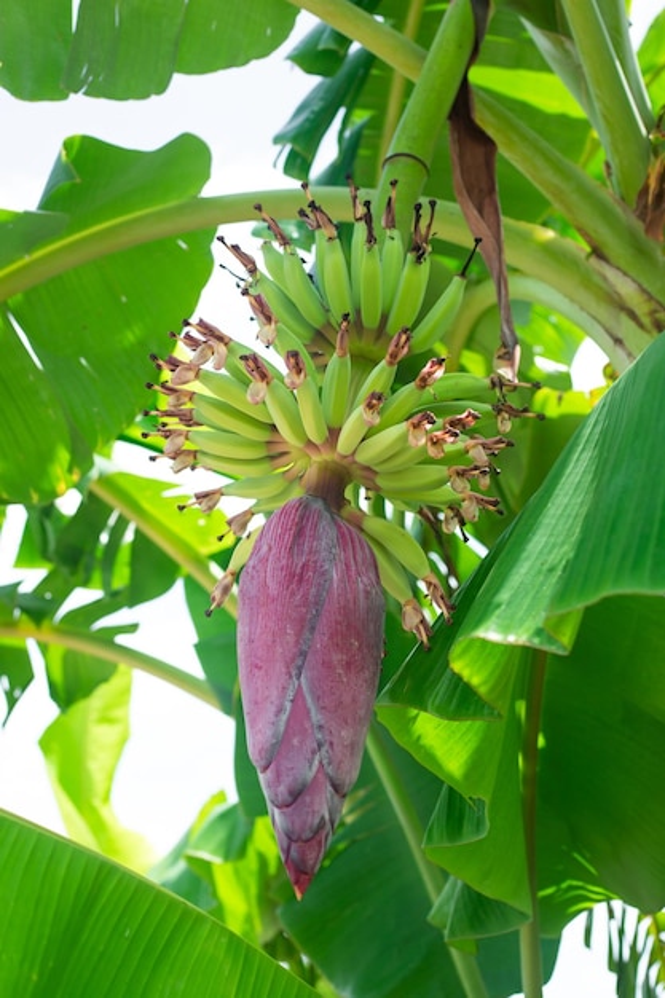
Quick question, how long is the purple banana flower bract, in centimetres? Use a full sentence.
The actual length of the purple banana flower bract is close to 25 centimetres.
Measured side to side, is the purple banana flower bract larger than 5 centimetres?
Yep.
How far should the jaws open to grab the green banana located at (413, 275), in centimetres? Use a full sentence.
To fit around the green banana located at (413, 275), the fingers should spread 2 centimetres.
Determine the length of the green banana located at (413, 275). Measure in centimetres. Use a full sentence.
The maximum extent of the green banana located at (413, 275) is roughly 10 centimetres.
How much distance separates the camera from the purple banana flower bract, in centimetres? Use a full sentence.
From the viewpoint of this photo, the purple banana flower bract is 110 centimetres away.
